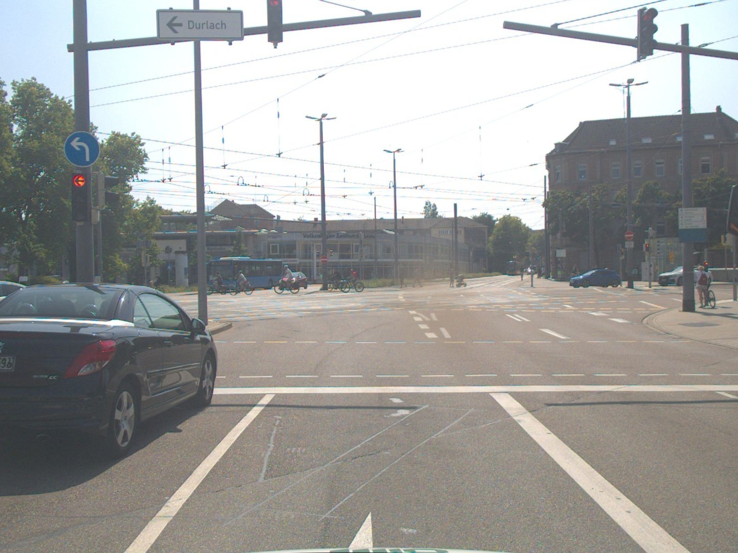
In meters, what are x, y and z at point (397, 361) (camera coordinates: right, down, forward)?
(0.51, 1.44, 13.21)

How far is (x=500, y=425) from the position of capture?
25.1 feet

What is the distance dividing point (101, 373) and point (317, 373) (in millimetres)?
5889

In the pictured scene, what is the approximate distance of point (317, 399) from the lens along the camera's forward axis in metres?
9.22

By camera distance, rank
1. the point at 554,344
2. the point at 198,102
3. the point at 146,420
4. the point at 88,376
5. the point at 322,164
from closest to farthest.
the point at 88,376
the point at 146,420
the point at 554,344
the point at 198,102
the point at 322,164

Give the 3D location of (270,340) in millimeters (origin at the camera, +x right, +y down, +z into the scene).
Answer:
(-2308, 1433, 17453)

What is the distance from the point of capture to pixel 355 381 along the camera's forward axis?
35.4 ft

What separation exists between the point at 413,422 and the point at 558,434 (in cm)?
149

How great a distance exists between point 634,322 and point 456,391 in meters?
15.9

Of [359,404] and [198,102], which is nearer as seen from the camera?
[359,404]

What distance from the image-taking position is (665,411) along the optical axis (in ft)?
28.1

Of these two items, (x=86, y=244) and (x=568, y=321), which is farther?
(x=86, y=244)

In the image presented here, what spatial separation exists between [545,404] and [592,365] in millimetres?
4454

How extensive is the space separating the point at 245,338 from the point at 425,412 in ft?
34.3

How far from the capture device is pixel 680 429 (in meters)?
7.65

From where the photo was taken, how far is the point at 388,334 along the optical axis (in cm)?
1955

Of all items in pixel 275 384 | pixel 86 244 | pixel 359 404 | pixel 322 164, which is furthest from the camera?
pixel 86 244

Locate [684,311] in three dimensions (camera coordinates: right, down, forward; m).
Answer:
(11.73, 1.23, 27.99)

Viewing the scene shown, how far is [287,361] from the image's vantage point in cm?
1312

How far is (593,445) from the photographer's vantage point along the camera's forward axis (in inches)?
268

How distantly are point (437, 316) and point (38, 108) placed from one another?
60485mm

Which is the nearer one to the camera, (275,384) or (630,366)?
(275,384)

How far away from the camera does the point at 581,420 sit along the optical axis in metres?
7.97
